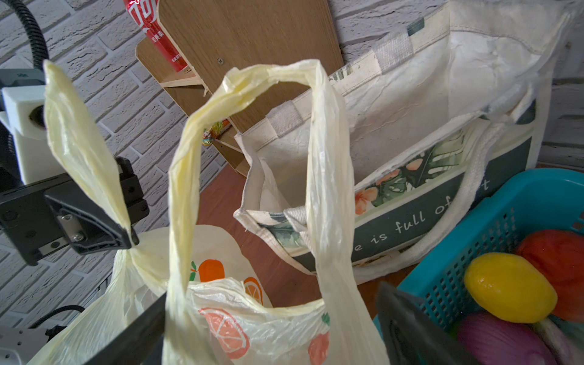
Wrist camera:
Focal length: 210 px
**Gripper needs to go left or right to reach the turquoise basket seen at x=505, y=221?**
For the turquoise basket seen at x=505, y=221, it's right.

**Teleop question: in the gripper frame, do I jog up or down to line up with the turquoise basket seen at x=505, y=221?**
Move the gripper down.

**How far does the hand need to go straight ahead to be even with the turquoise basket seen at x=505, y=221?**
Looks like 0.113 m.

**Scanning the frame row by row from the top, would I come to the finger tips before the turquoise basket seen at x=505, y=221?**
No.

